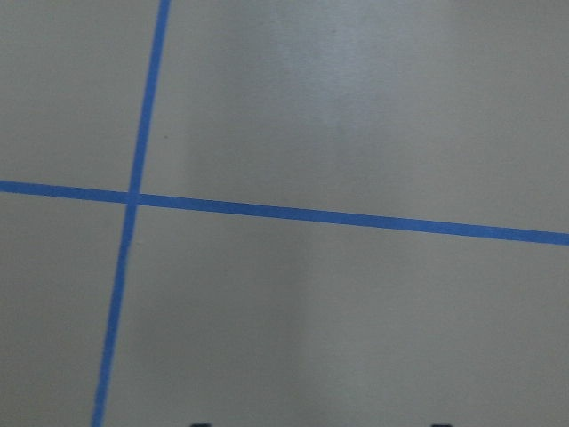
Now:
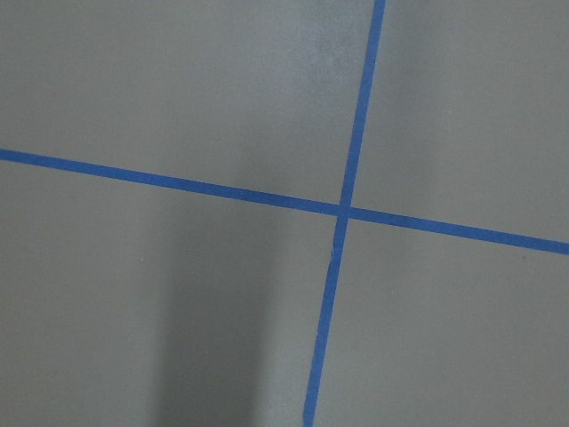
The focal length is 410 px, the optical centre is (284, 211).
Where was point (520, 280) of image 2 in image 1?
out of view
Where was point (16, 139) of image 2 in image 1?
[241, 190]
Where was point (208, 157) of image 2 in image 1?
[452, 195]
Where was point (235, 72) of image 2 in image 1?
[471, 102]
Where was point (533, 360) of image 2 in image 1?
out of view
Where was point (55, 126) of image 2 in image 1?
[282, 174]
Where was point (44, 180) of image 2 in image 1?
[277, 232]
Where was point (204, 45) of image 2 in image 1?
[434, 76]
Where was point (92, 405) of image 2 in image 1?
out of view
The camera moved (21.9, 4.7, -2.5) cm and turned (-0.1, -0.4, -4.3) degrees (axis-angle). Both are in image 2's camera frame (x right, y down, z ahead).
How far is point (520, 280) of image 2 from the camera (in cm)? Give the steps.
In image 1: out of view, so can't triangulate
Estimated depth ≈ 36.3 cm
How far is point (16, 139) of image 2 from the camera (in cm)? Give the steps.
In image 1: (241, 190)
Lens distortion: small
With the camera's turn undone = (241, 190) rotated by (0.1, 0.4, 4.3) degrees = (246, 186)
Shift in x = 246 − 16 = 230 px
Pixels from centre = 246 − 284 = -38 px
Depth = (focal length × move right − pixels from centre × move ahead) ÷ shift = (410 × 21.9 − (-38) × (-2.5)) ÷ 230 = (8979 − 95) ÷ 230 = 8884 ÷ 230 = 38.6 cm
